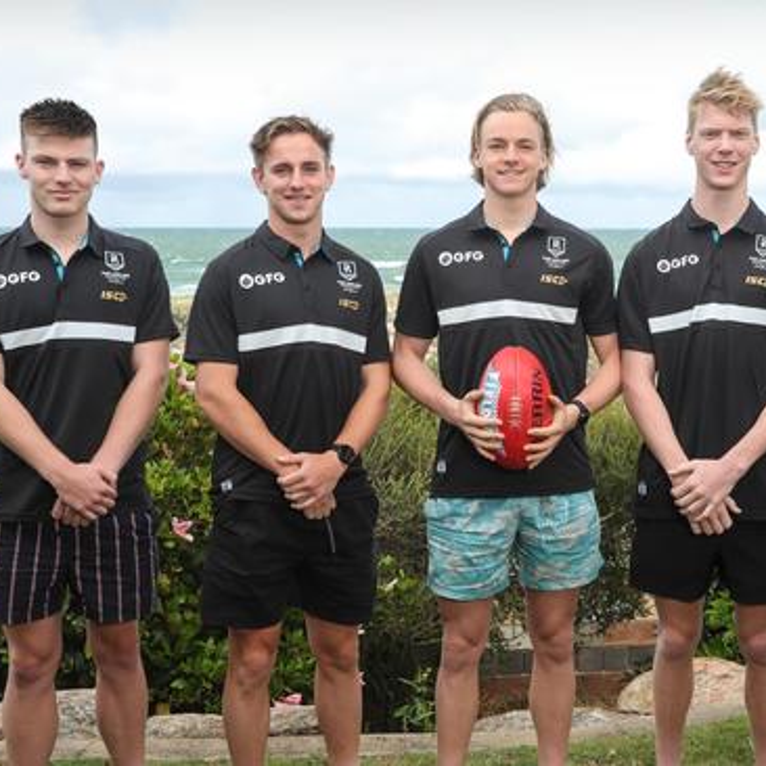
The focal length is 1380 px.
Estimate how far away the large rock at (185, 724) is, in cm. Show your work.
Edges: (147, 726), (223, 726)
Real size ≈ 33.6 cm
Apparent size = 223 − 147 = 76 px
Depth = focal length × real size ÷ apparent size = 1380 × 33.6 ÷ 76 = 610.1 cm
